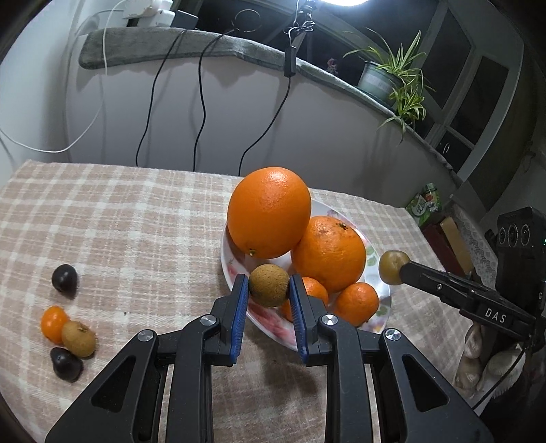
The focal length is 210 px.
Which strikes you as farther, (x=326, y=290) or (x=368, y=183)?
(x=368, y=183)

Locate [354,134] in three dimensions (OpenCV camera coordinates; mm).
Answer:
(223, -241, 478)

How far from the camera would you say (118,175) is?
20.5 cm

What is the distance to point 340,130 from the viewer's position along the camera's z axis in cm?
46.3

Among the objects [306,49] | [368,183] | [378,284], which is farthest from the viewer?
[368,183]

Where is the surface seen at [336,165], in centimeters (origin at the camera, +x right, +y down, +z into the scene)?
(19.0, -17.1, 54.7)

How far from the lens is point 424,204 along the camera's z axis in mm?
701

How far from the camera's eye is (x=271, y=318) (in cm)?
13.7

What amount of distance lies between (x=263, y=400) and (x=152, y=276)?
0.129 meters

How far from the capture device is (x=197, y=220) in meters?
0.208

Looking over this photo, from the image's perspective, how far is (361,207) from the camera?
370 mm

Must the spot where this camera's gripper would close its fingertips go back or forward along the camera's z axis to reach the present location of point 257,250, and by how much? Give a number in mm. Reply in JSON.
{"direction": "forward", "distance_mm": 19}

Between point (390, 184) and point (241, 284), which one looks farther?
point (390, 184)

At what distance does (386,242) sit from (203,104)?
0.408 m

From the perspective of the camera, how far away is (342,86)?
367 millimetres

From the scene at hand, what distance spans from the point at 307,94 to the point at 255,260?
1.250 ft

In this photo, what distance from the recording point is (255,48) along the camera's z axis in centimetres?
27.8

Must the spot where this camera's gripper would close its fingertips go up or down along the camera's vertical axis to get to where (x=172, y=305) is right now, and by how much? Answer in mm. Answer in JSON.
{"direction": "down", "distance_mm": 26}

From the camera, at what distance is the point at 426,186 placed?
0.703 meters

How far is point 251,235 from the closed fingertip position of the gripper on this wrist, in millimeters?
33

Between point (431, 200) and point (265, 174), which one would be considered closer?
point (265, 174)

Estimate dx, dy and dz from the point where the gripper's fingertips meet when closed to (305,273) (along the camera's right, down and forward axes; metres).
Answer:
(0.031, 0.004, 0.037)

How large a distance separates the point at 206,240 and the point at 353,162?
50.7cm

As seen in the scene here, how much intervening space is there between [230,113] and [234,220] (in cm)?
32.7

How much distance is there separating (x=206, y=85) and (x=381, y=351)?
439 mm

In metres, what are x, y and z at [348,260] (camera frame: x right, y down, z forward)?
(0.065, 0.028, 0.160)

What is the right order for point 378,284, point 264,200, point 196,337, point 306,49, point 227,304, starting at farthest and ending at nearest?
1. point 306,49
2. point 378,284
3. point 264,200
4. point 227,304
5. point 196,337
